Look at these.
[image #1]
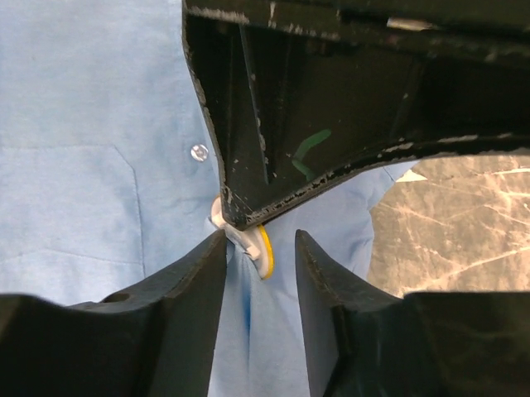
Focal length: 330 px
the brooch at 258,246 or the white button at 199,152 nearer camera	brooch
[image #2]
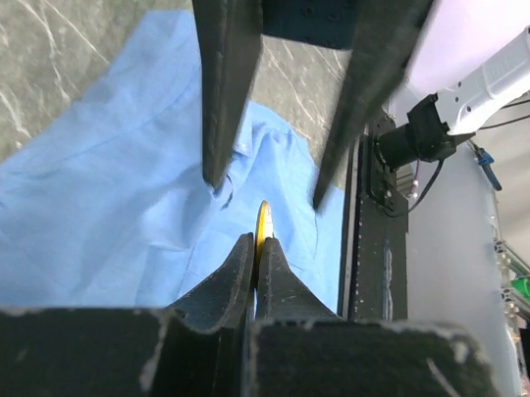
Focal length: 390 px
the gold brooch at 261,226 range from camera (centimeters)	14.4
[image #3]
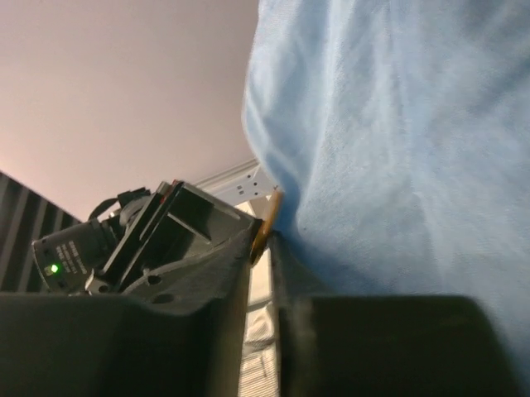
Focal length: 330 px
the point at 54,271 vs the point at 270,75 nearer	point at 270,75
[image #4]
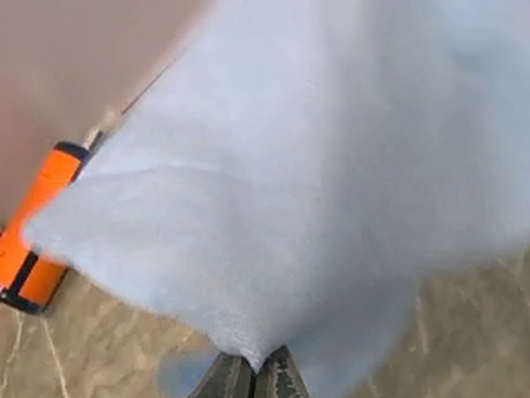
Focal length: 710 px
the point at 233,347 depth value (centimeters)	13.5
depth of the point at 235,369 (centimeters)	12.0
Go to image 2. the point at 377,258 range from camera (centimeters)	55.0
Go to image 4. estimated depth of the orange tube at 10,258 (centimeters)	56.0
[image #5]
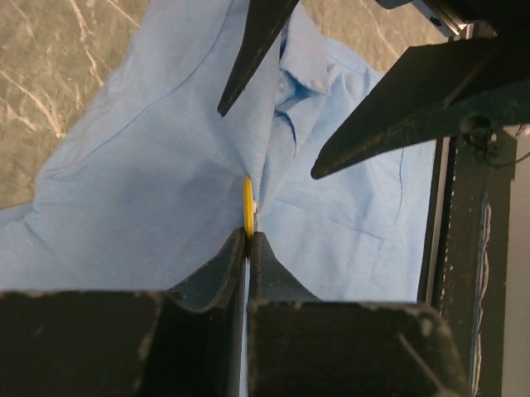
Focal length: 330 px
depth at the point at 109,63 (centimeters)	24.7
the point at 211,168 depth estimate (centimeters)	20.0
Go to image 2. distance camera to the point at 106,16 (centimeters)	38.1
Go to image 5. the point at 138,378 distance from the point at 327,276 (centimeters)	26.7
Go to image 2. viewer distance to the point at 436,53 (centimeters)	79.2
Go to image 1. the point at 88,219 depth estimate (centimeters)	21.5
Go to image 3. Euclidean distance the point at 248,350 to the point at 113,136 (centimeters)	59.0
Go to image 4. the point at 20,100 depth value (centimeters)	57.3
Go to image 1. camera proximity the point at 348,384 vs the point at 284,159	point at 348,384
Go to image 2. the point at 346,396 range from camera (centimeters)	3.0
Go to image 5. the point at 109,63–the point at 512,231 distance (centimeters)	52.3
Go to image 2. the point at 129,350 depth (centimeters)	3.3
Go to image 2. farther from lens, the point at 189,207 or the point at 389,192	point at 389,192
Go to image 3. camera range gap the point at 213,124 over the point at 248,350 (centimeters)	11.7
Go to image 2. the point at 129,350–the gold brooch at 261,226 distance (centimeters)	11.1
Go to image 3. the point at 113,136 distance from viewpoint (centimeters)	78.2
